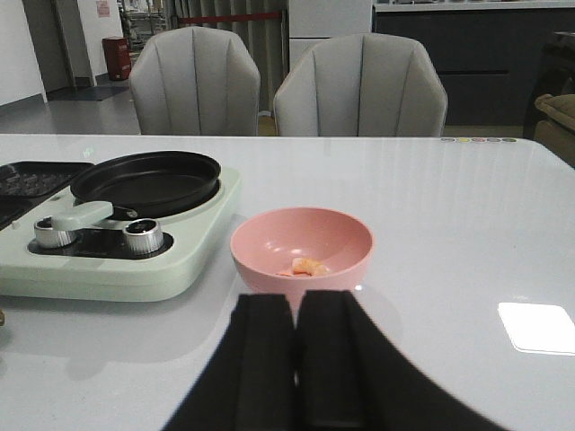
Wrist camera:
Looking at the point at [57, 321] and the point at [195, 134], the camera sits closer to the point at [57, 321].
The z-distance from the camera to the point at [537, 258] is 0.47 meters.
The camera sees the point at [196, 109] at a depth of 1.79 meters.
